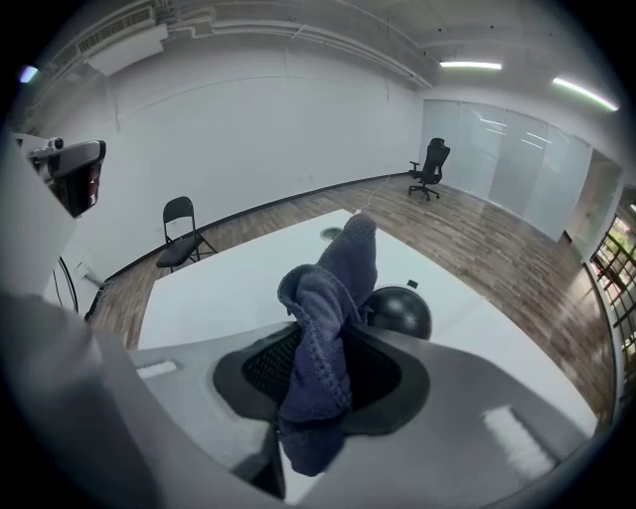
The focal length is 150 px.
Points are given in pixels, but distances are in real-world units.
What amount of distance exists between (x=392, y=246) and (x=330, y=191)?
2.813 meters

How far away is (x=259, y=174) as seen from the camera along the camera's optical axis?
2170 mm

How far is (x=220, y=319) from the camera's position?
0.203m

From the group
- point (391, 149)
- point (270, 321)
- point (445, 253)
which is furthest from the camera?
point (391, 149)

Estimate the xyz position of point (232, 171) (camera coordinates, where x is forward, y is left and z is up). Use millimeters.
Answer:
(1936, 1375, 1213)

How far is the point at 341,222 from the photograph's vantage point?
1.346 feet

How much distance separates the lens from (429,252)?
4.403 ft

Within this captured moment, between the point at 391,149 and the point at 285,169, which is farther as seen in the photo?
the point at 391,149

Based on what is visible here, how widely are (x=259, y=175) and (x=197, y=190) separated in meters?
1.008

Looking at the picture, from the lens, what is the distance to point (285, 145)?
210.5cm

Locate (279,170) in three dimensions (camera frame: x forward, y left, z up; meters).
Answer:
(2.285, 0.709, 1.344)

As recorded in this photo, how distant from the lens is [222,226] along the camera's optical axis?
7.171 feet

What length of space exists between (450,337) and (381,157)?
3879mm

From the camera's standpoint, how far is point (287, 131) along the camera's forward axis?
78.54 inches

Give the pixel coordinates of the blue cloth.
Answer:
(326, 318)

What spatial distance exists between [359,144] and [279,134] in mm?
1611

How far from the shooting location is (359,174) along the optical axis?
3.039 m

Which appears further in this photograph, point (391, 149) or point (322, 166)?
point (391, 149)
